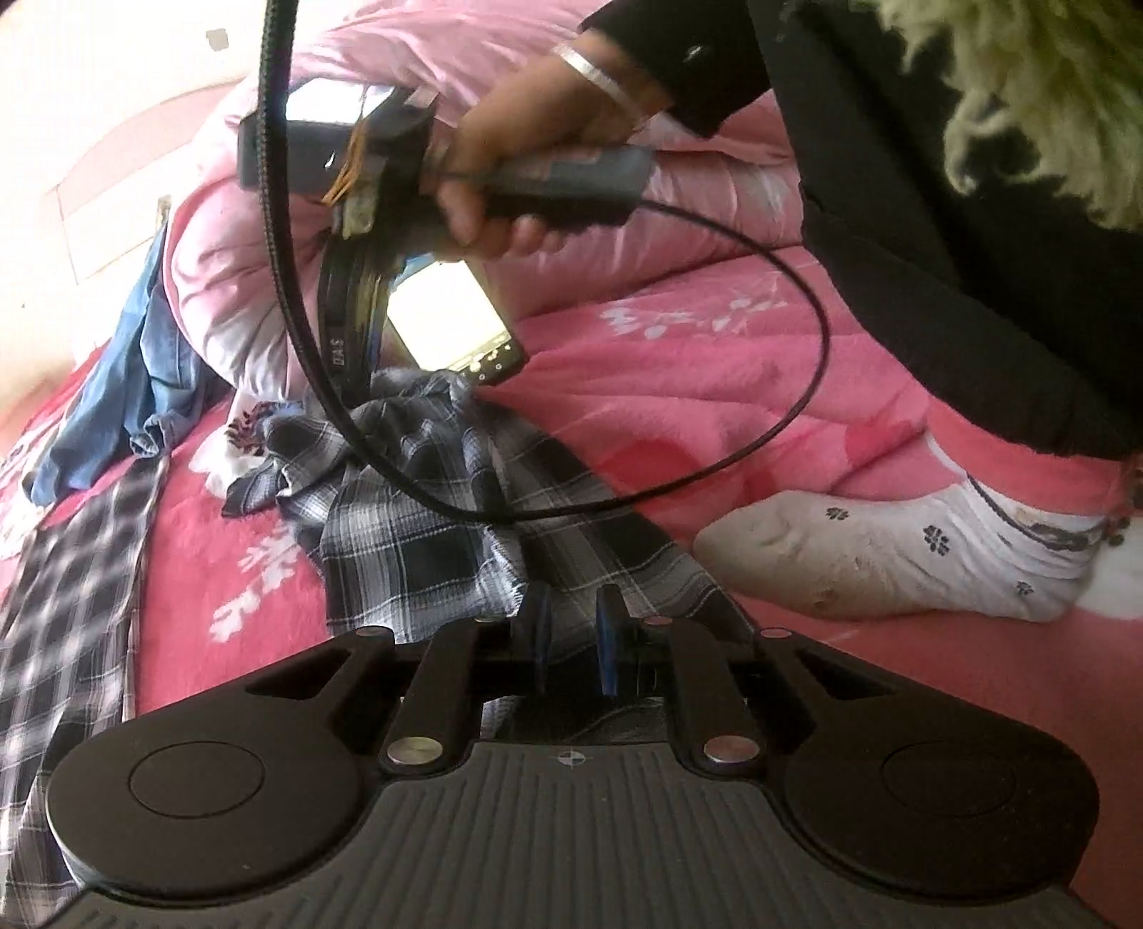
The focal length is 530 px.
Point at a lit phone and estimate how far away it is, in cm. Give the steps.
Location: (457, 321)
Edges: (407, 353), (490, 299)
Size in pixels = √((490 − 407)² + (353 − 299)²) = 99 px
Physical size ≈ 6.9 cm
Distance from the camera = focal length × physical size / size in pixels = 530 × 6.9 / 99 = 36.9 cm
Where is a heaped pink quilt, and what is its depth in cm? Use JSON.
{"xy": [443, 64], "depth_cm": 28.5}
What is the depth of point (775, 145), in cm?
43.0
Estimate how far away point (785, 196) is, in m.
0.454
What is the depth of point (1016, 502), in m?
0.168
